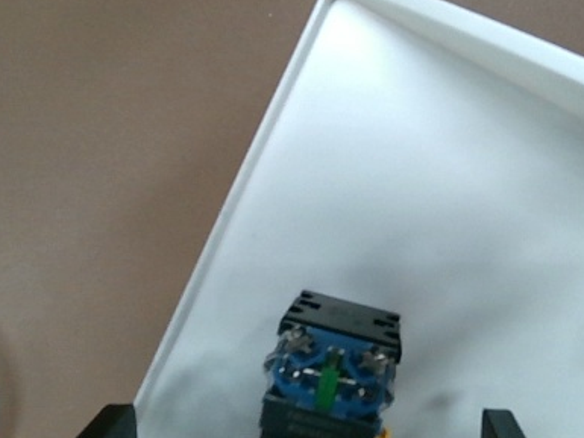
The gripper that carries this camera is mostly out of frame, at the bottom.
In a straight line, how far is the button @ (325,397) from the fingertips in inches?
0.3 inches
